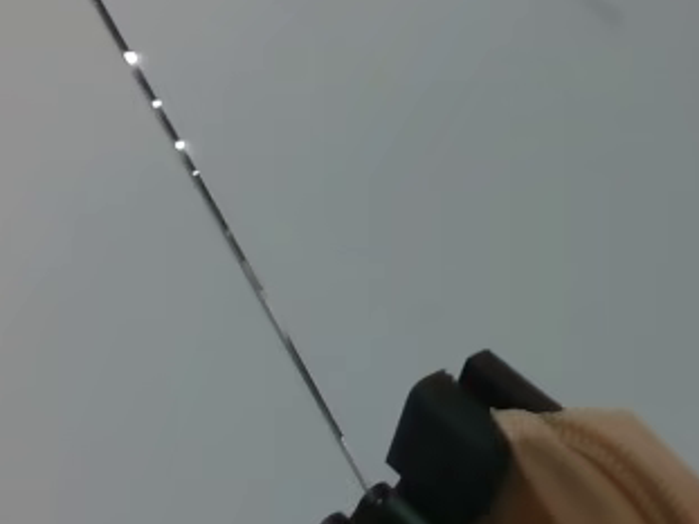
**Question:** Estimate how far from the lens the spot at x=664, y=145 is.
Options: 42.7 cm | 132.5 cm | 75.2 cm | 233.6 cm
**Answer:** 75.2 cm

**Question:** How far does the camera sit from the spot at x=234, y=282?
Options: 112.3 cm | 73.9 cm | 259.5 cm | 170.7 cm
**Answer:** 73.9 cm

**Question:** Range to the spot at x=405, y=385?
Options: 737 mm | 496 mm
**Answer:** 737 mm

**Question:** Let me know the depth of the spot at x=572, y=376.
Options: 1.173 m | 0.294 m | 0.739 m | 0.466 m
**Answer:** 0.739 m

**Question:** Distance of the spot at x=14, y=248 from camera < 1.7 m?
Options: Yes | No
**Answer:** Yes

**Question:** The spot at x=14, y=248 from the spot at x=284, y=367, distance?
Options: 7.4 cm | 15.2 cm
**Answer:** 15.2 cm

